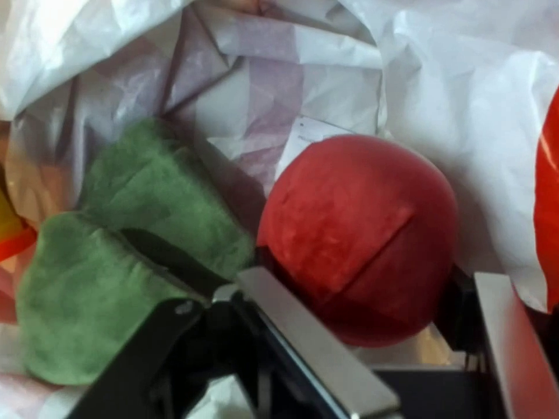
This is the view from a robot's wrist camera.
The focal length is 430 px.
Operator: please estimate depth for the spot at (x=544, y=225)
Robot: That's 14.5 centimeters.
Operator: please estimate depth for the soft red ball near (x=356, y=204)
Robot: That's 12.6 centimeters.
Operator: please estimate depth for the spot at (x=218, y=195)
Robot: That's 18.1 centimeters.
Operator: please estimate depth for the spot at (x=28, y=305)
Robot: That's 15.4 centimeters.
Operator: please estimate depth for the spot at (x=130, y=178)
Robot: That's 17.7 centimeters.
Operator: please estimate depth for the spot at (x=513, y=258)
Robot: That's 15.9 centimeters.
